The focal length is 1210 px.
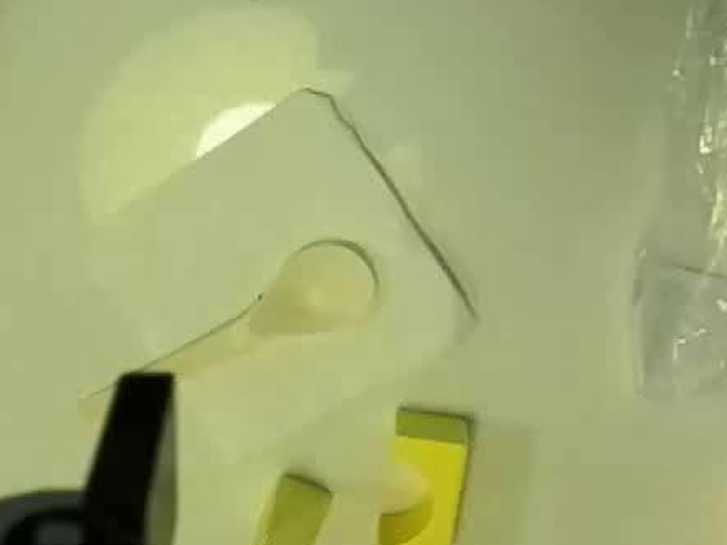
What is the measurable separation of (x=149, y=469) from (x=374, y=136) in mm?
366

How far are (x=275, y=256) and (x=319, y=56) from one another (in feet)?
0.272

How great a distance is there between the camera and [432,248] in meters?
0.496

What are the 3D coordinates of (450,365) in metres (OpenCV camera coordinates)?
(0.036, 0.039, 0.509)

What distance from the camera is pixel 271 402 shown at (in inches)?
20.26

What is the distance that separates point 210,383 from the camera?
0.514 m

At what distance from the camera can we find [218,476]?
0.526m

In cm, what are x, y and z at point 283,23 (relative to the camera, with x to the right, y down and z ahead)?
(-3.2, -9.8, 47.7)

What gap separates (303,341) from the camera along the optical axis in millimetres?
507

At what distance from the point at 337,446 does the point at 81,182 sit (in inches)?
6.14

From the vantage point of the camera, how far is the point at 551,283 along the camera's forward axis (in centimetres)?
49.9

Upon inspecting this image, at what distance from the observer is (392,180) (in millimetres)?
491

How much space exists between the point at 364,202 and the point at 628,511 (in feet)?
0.573

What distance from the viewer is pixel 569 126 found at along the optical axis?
48.2 centimetres

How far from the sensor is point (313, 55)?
0.479 m

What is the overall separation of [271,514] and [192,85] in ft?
0.600

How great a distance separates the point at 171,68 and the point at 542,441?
0.717ft

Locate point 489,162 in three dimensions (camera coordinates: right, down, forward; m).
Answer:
(0.049, -0.043, 0.487)
